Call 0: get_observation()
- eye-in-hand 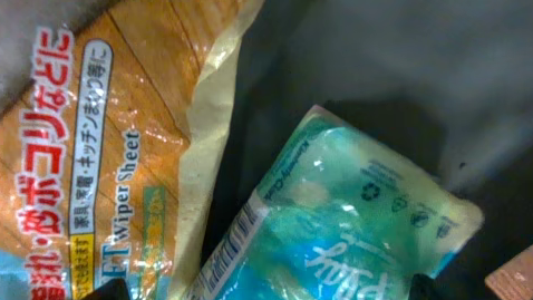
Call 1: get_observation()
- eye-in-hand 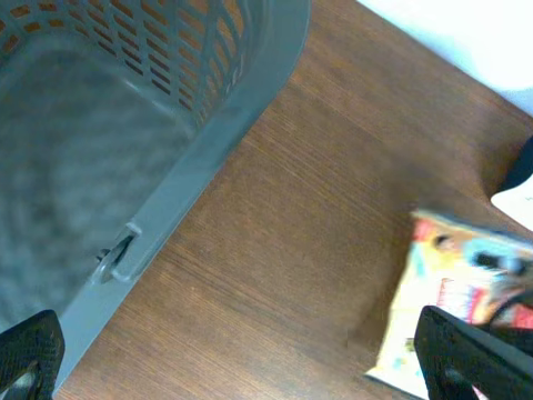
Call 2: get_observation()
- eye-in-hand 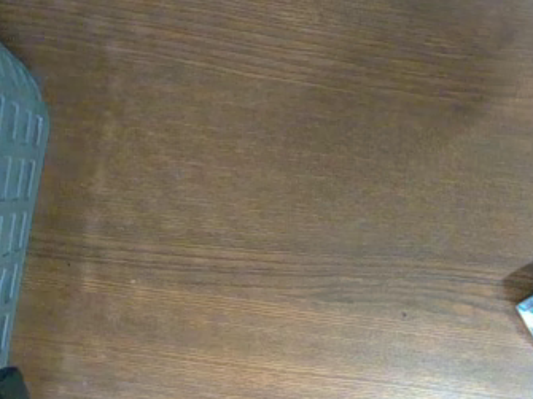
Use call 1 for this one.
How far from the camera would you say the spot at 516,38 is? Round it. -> 0.43 m
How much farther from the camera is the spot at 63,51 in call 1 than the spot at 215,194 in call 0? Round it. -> 0.27 m
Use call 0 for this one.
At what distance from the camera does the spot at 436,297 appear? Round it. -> 0.08 m
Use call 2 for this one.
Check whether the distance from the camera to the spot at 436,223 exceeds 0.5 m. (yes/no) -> No
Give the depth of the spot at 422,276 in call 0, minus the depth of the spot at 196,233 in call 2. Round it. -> -0.33 m
